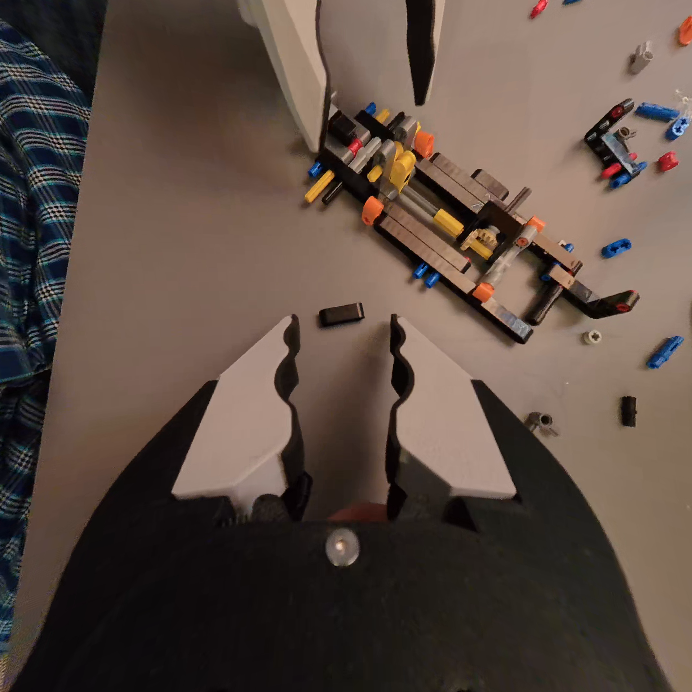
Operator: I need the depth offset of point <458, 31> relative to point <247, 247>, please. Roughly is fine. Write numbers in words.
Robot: Three centimetres.
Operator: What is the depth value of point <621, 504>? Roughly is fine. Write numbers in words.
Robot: Fifteen centimetres.
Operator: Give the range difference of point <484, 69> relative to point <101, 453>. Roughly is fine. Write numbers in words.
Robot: Four centimetres.
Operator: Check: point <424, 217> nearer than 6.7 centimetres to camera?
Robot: No.
